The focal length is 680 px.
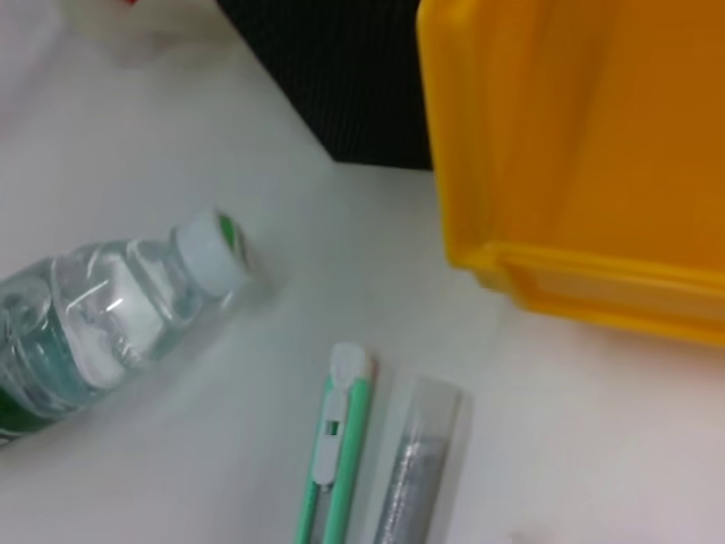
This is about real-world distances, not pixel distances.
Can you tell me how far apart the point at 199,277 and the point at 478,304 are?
4.10 inches

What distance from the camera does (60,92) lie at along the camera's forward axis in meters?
0.391

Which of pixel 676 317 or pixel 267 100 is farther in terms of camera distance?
pixel 267 100

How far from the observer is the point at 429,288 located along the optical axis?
0.259 m

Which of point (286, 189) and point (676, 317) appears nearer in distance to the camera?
point (676, 317)

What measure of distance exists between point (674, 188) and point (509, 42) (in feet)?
0.310

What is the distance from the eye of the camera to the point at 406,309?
0.259 m

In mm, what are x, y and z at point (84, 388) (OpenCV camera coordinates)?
(-105, 42, 255)

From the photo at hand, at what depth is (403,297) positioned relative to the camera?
261 mm

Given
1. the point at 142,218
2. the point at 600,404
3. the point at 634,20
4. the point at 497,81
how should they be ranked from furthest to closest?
the point at 142,218 > the point at 634,20 > the point at 600,404 > the point at 497,81

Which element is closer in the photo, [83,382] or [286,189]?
[83,382]

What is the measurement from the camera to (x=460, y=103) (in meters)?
0.168

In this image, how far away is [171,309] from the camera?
0.260 m

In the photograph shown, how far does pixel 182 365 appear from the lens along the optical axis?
284mm

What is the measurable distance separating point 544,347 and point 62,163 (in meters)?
0.270

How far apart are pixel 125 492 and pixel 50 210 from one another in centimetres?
16.0

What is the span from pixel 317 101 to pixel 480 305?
0.097 meters

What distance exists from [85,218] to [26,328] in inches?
4.14

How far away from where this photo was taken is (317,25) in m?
0.214

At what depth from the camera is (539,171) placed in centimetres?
22.2

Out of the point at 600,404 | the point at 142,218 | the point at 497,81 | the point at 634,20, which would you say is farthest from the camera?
the point at 142,218

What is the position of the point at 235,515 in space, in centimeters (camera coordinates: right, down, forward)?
(-4.9, 8.7, 24.9)

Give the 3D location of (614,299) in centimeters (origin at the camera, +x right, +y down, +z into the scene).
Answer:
(6.8, 0.7, 19.1)
